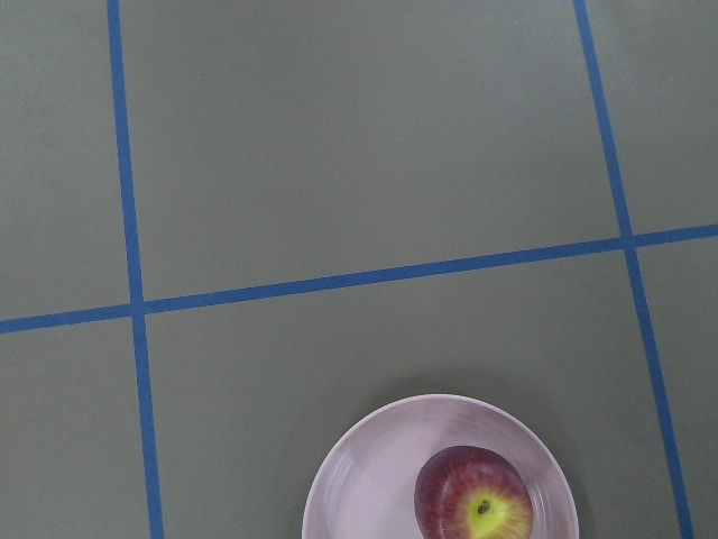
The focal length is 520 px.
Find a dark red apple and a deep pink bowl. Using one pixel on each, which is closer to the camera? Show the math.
Dark red apple: pixel (469, 493), depth ≈ 33.2 cm
Deep pink bowl: pixel (360, 499), depth ≈ 39.4 cm
Comparison: 33.2 < 39.4
Closer: dark red apple
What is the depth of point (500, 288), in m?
0.424
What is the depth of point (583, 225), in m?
0.432
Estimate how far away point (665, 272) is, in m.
0.428
